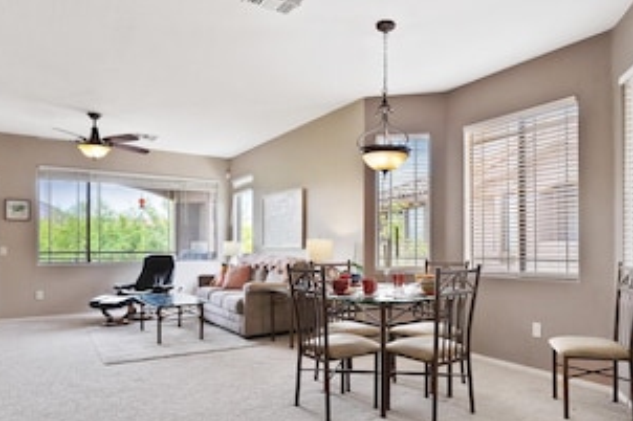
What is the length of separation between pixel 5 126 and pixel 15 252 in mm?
1796

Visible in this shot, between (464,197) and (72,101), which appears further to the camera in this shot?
(72,101)

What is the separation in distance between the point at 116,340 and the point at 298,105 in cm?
346

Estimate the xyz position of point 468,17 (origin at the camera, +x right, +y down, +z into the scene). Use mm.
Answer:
(1106, -1359, 3445)

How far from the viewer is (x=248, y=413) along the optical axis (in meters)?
3.10

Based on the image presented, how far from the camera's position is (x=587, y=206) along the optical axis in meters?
3.62

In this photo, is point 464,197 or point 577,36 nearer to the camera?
point 577,36

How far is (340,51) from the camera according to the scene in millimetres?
4133

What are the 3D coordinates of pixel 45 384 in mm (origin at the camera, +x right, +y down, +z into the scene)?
(-2138, 1410, 3908)

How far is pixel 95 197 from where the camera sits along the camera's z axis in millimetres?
8029

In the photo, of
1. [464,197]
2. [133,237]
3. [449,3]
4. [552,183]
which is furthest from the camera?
[133,237]

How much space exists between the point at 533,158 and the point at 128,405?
3751 millimetres

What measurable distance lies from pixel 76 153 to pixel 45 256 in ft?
5.38

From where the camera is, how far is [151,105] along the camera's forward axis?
19.5 ft

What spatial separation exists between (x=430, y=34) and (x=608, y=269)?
2.25 metres

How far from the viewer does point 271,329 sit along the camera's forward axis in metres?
5.66

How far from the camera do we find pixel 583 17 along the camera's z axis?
3395 millimetres

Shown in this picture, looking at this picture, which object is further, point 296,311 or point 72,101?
point 72,101

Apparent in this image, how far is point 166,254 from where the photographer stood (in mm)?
8116

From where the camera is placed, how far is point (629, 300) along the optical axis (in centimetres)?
308

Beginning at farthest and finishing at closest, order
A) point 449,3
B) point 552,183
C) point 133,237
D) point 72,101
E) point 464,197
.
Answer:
point 133,237
point 72,101
point 464,197
point 552,183
point 449,3

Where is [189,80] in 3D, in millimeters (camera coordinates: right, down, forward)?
(-1240, -1275, 5045)

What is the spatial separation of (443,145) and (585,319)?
2.23 metres
